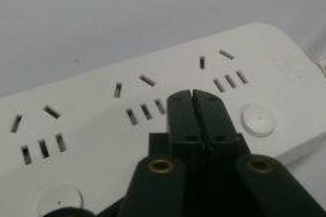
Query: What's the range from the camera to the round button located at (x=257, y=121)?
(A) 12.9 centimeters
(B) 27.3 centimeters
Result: A
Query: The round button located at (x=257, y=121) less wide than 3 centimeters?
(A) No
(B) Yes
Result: B
